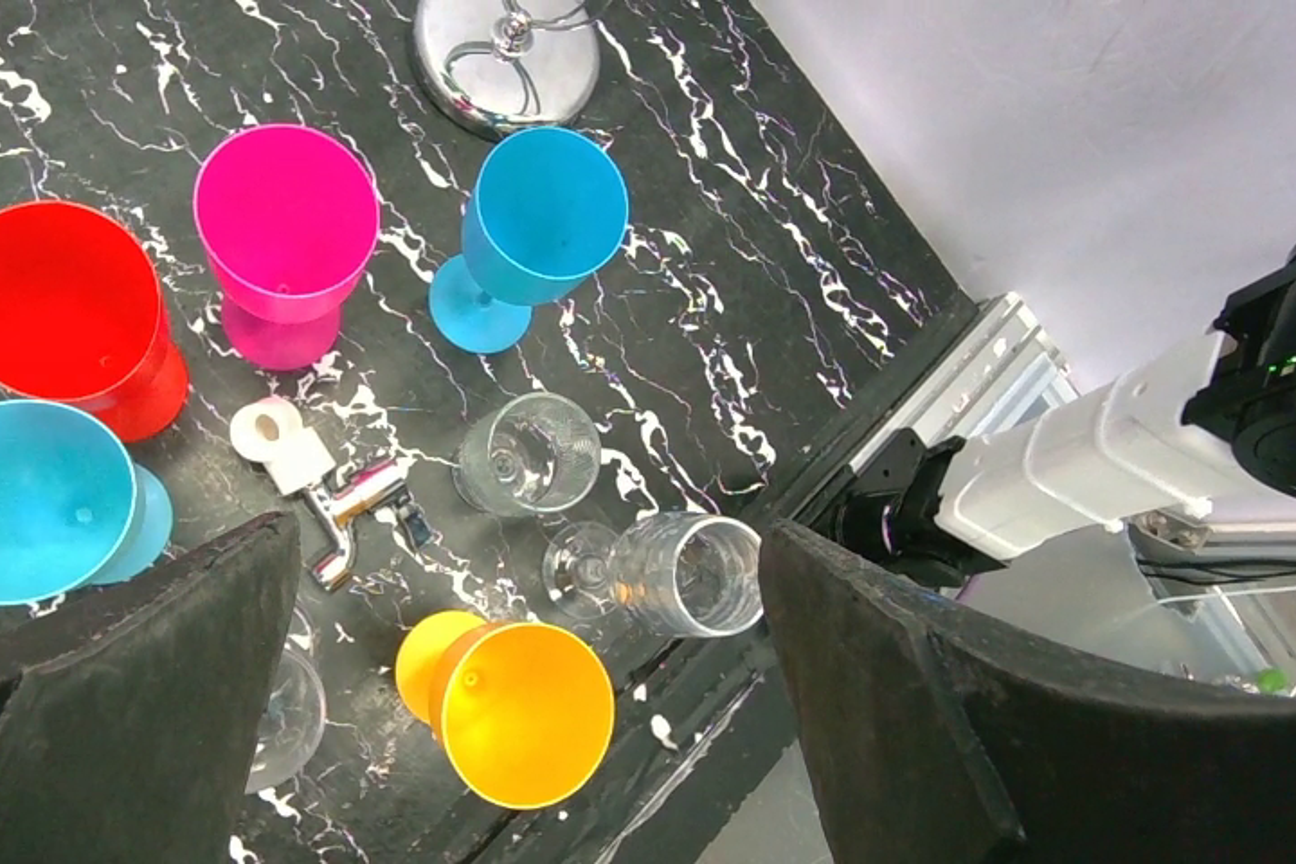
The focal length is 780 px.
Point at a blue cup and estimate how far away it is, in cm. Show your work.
Pixel: (544, 220)
Edges: (464, 216), (593, 272)
Span in pixels = √((593 − 464)² + (272 − 216)²) = 141 px
Real span ≈ 7.8 cm
Depth = focal length × real span / span in pixels = 780 × 7.8 / 141 = 43.1 cm
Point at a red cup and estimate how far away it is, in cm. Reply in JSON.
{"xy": [51, 305], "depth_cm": 37.2}
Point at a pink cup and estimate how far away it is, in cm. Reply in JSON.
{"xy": [285, 197], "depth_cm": 39.9}
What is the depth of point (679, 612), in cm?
37.4
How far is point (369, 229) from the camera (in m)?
0.376
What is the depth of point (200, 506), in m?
0.478
